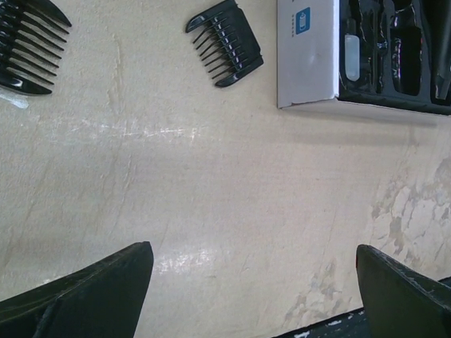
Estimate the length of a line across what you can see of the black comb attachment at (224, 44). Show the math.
Physical size ≈ 4.2 cm
Edge pixels: (200, 57), (251, 30)
Apparent size = √((251 - 200)² + (57 - 30)²) = 58 px
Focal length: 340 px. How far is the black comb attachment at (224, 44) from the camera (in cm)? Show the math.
Depth = focal length × physical size / apparent size = 340 × 4.2 / 58 = 24.6 cm
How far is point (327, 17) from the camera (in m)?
0.225
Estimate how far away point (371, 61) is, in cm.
26.6
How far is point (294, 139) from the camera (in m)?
0.293
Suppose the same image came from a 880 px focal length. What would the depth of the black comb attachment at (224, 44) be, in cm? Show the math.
Depth = focal length × physical size / apparent size = 880 × 4.2 / 58 = 63.7 cm
